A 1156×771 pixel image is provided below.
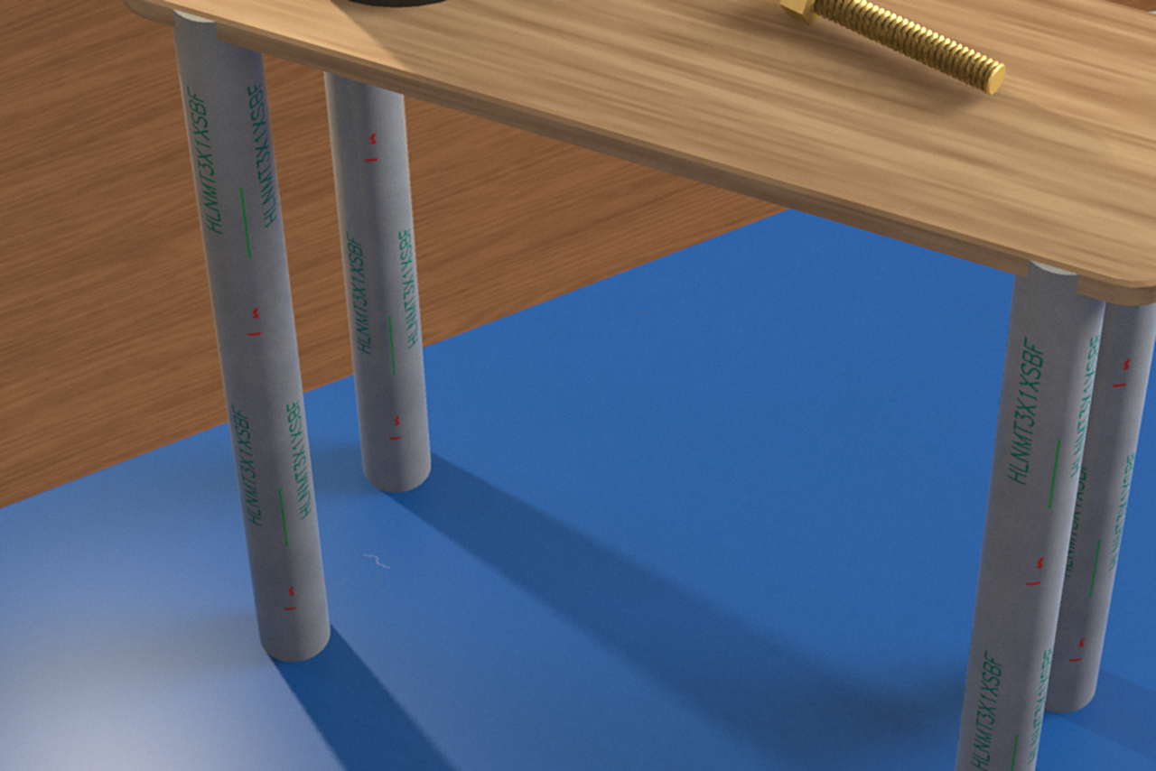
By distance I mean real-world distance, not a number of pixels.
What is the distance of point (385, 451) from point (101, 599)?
0.316 feet

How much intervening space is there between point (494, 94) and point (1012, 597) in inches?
7.15

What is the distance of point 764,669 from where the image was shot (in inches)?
38.76

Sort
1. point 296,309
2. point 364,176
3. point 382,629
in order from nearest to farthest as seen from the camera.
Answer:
point 364,176 → point 382,629 → point 296,309

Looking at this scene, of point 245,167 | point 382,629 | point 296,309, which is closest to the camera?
point 245,167

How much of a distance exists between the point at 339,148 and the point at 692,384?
18.1 centimetres

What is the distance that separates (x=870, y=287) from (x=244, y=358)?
271mm

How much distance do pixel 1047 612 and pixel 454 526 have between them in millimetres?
244

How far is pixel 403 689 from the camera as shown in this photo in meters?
0.982

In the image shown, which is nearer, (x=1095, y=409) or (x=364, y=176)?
(x=1095, y=409)

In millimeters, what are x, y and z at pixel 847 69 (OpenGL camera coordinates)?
(63, 74, -782)

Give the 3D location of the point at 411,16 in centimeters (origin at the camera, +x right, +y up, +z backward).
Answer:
(-4.0, 8.8, -79.7)

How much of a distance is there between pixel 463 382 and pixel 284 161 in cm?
131.6

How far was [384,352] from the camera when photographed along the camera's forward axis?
98.3cm

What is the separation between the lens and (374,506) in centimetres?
102.8

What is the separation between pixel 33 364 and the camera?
7.324 feet

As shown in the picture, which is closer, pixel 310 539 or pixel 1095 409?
pixel 1095 409

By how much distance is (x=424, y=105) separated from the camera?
7.849 feet

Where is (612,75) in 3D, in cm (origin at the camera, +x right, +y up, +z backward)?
(0.8, 7.3, -78.2)

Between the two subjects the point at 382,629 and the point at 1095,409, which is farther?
the point at 382,629

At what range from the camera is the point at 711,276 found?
1.090 metres

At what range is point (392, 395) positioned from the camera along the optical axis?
3.274 ft

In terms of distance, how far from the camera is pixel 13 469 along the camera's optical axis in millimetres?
2172
